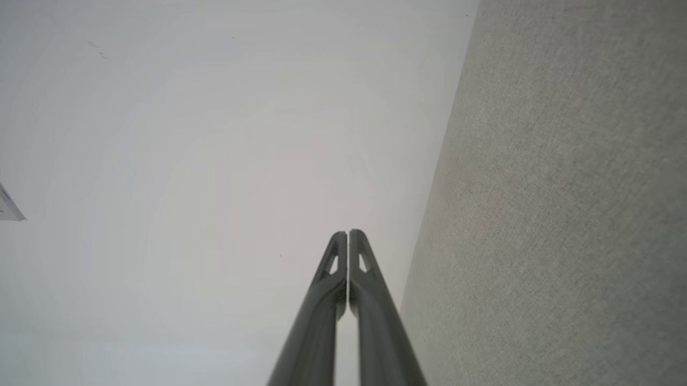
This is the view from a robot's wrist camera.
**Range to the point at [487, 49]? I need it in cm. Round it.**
27 cm.

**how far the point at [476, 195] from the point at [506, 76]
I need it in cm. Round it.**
12 cm.

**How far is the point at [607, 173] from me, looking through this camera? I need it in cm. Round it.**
14 cm.

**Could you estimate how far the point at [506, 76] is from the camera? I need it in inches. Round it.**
9 in.

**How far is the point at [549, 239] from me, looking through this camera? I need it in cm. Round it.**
18 cm.

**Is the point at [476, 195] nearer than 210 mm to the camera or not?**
Nope.

